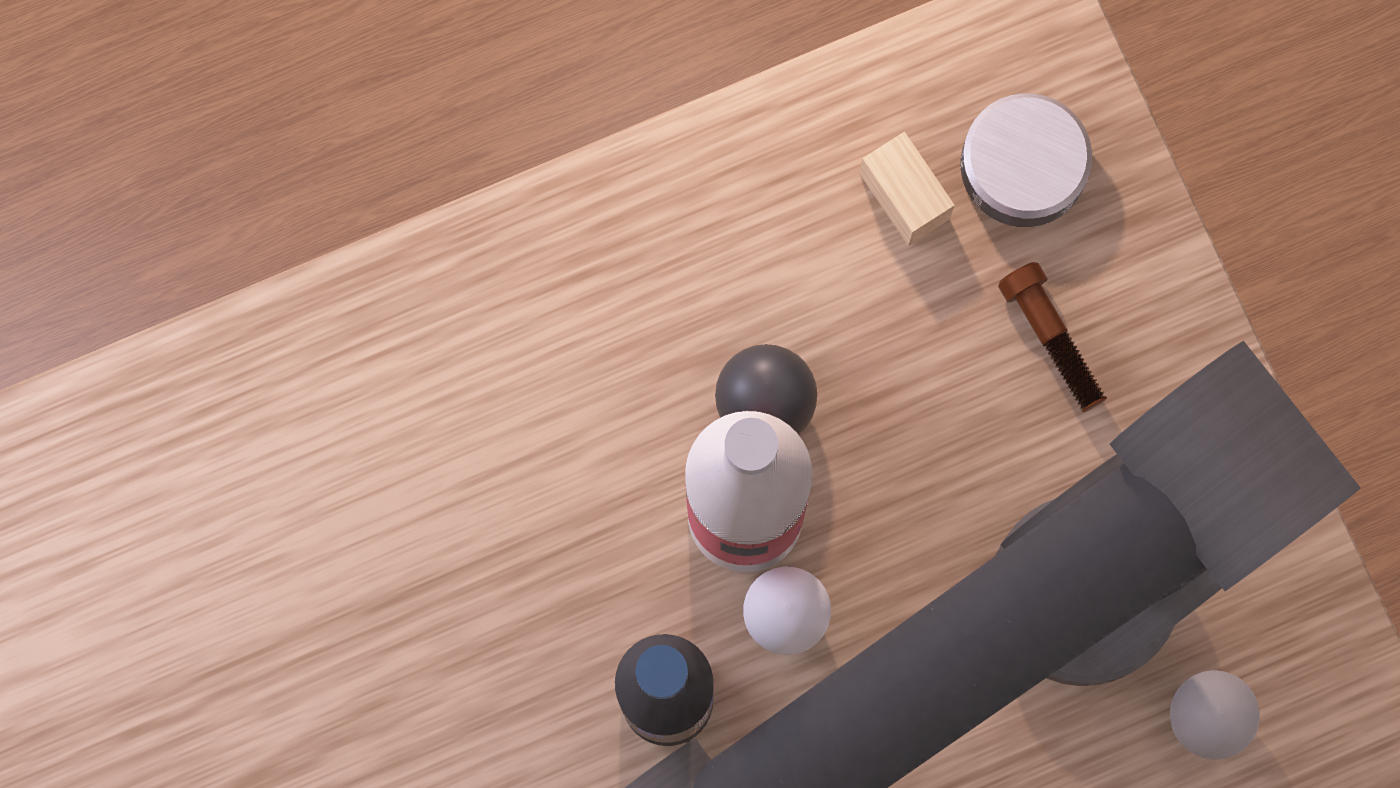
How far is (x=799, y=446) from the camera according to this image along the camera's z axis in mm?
1803

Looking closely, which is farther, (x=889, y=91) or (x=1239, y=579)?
(x=889, y=91)

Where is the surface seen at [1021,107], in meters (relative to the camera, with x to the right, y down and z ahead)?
(0.213, -0.189, 2.004)

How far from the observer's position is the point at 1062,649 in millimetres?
1672

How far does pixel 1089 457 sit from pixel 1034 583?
352mm

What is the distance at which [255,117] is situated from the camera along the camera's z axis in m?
2.756

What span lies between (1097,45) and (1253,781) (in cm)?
50.2

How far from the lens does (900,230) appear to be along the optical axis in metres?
2.018

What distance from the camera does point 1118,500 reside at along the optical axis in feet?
5.387

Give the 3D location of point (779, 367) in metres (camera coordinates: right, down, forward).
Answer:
(0.051, -0.017, 1.946)

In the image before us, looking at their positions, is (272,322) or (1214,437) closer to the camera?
(1214,437)

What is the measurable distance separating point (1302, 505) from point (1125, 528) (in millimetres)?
97

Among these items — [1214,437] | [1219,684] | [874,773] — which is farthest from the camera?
[1219,684]

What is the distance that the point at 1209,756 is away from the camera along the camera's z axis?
1930mm

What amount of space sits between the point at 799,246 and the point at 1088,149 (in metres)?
0.201

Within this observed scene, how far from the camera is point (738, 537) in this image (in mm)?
1810

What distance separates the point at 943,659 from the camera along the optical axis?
1.684 metres
